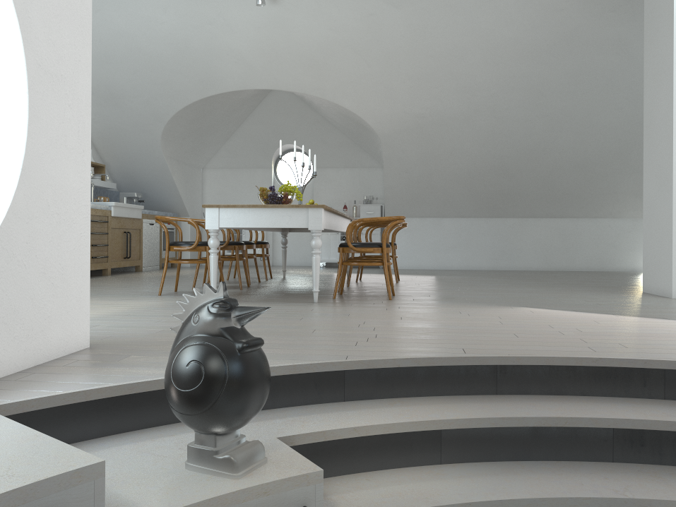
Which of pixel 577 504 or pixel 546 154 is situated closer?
pixel 577 504

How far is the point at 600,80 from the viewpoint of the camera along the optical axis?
837 cm

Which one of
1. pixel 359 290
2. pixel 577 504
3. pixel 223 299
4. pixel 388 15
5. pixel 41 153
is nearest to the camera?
pixel 223 299

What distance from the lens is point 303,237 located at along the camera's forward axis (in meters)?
12.1

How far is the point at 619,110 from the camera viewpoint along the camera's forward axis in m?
8.76

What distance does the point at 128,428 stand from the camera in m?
2.24

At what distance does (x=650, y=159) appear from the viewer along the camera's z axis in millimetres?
6225

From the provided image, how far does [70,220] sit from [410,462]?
1786 mm

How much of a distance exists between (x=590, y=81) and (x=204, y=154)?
21.8ft

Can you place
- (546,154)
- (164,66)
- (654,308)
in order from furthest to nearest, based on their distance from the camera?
1. (546,154)
2. (164,66)
3. (654,308)

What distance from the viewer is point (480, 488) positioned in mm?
2211

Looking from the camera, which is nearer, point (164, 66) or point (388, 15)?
point (388, 15)

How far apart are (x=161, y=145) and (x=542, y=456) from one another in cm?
866

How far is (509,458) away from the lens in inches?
97.6

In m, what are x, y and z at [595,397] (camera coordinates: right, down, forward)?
(1.14, 0.64, 2.80)

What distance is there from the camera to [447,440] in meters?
2.44

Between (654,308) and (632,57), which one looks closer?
(654,308)

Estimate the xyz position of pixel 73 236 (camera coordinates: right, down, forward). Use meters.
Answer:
(-1.19, -0.08, 2.81)

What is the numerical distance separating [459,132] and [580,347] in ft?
21.8

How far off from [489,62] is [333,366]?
21.8 ft

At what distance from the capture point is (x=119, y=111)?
9.37 m

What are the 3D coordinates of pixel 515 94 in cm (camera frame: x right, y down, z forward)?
(246, -220, 865)

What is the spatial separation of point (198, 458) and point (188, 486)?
4.5 inches
